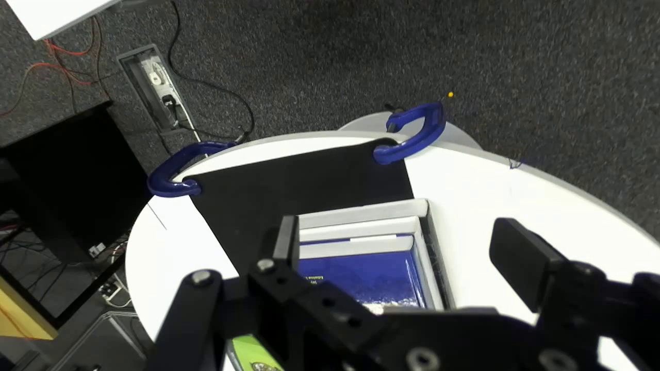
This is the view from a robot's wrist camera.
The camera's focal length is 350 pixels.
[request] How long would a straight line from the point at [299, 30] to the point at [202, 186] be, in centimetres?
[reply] 76.8
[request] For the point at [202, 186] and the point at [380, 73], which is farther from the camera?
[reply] point at [380, 73]
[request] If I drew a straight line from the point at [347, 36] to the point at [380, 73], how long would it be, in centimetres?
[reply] 16.0
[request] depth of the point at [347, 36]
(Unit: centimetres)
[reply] 112.7
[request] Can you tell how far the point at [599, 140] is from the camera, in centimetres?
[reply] 110.4
